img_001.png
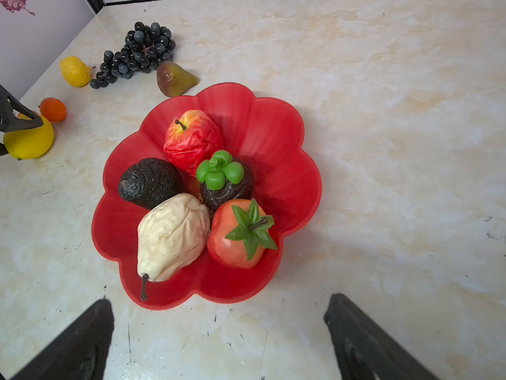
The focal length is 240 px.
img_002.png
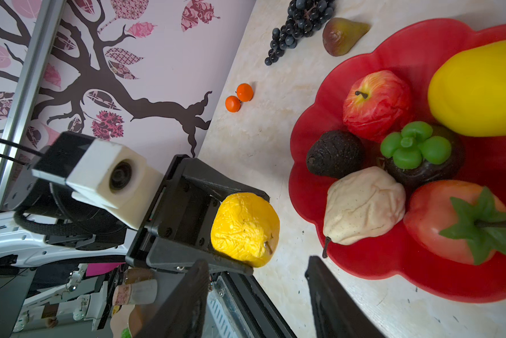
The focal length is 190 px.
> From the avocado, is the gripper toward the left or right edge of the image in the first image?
right
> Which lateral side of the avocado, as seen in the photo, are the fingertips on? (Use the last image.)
left
